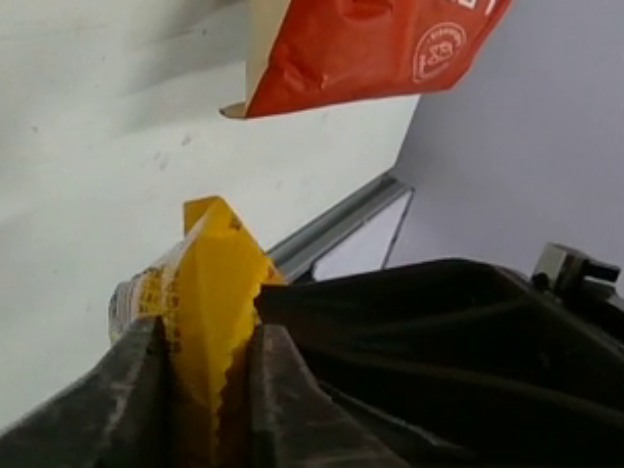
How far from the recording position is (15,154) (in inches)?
9.63

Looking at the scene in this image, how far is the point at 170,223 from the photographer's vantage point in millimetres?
361

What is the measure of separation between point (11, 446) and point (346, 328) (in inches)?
3.88

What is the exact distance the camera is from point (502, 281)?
19.5 centimetres

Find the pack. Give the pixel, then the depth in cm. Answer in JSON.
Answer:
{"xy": [211, 344], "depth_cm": 12.2}

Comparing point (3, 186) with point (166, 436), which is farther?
point (3, 186)

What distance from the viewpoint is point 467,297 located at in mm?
199

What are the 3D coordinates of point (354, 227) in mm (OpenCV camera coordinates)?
(32, -5, 631)

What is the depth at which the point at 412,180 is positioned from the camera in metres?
0.736

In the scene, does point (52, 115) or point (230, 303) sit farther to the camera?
point (52, 115)

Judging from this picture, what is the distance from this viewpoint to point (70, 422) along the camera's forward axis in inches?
3.62

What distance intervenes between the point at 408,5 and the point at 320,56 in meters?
0.038

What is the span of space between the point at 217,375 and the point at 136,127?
0.196m

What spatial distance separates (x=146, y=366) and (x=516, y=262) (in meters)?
0.640

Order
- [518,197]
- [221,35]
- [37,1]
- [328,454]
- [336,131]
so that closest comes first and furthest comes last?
[328,454], [37,1], [221,35], [336,131], [518,197]

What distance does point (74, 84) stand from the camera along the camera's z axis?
255mm

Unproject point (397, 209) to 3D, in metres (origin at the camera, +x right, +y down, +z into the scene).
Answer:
(0.076, -0.022, 0.730)

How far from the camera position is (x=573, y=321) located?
0.565 feet
